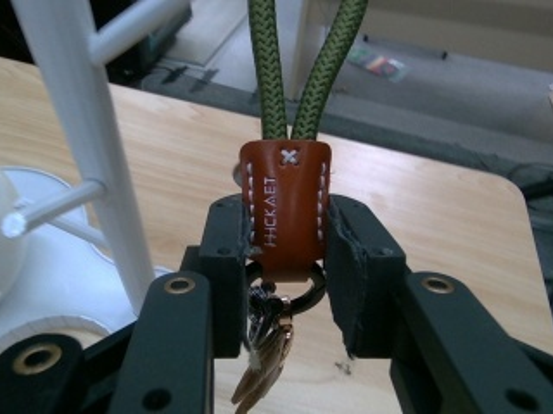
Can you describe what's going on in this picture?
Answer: A black robotic gripper holds a keychain with a green braided cord and a brown stitched piece above a light wooden table, with a white rack-like object on the left.
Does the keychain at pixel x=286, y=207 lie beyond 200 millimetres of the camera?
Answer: nope
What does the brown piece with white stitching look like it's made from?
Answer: It appears to be made of leather.
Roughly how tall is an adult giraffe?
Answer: An adult giraffe usually stands about 4.5 to 5.5 metres tall.
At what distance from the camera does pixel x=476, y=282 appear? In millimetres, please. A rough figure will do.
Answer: approximately 304 millimetres
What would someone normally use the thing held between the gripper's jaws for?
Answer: Holding keys together
